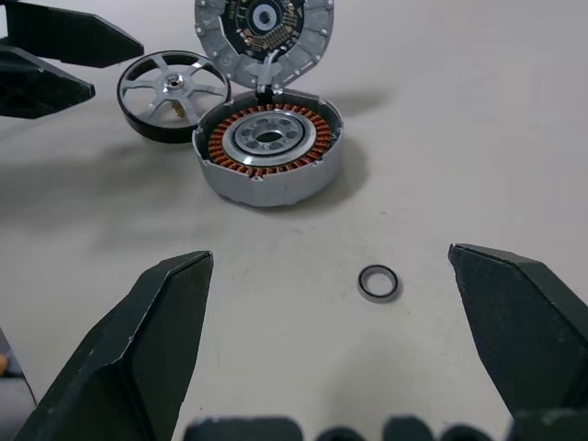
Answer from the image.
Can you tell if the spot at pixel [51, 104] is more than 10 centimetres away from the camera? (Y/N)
Y.
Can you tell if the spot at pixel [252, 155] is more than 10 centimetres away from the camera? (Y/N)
Y.
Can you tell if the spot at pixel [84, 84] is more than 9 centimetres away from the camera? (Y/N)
Y.
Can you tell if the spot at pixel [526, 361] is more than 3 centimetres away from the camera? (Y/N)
Y.
